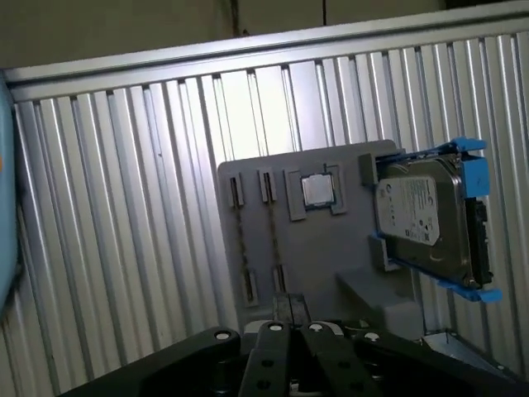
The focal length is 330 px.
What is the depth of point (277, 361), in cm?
8.6
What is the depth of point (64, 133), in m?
0.36
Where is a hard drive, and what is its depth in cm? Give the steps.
Pixel: (431, 212)
Endpoints: (430, 150), (434, 275)
Size in the image = sqrt((434 - 430)^2 + (275 - 150)^2) = 125 px
True size: about 10.4 cm
Depth = focal length * true size / size in the image = 330 * 10.4 / 125 = 27.5 cm
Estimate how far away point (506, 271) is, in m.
0.40
